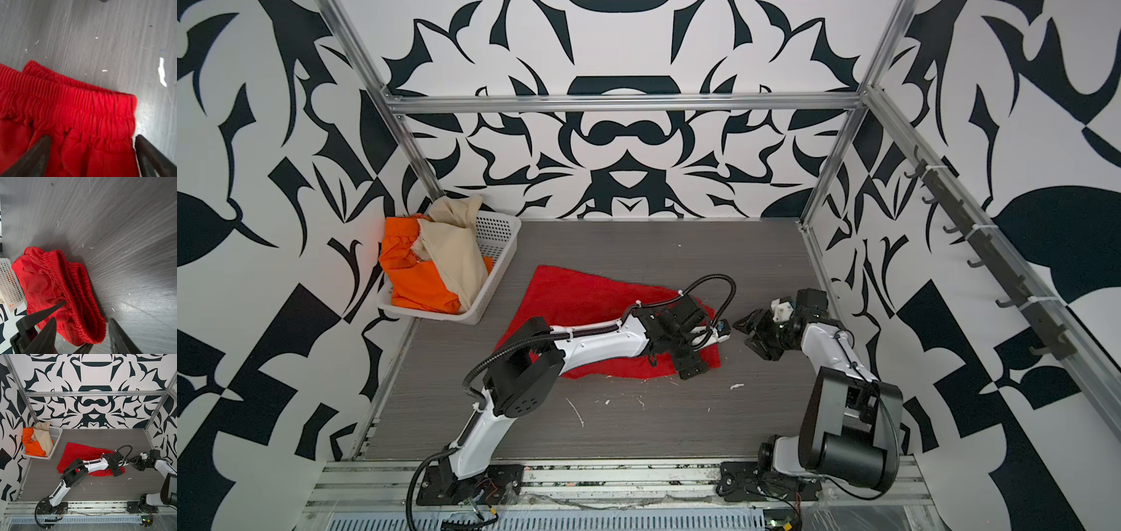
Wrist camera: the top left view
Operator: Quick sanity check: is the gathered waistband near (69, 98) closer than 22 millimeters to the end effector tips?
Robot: no
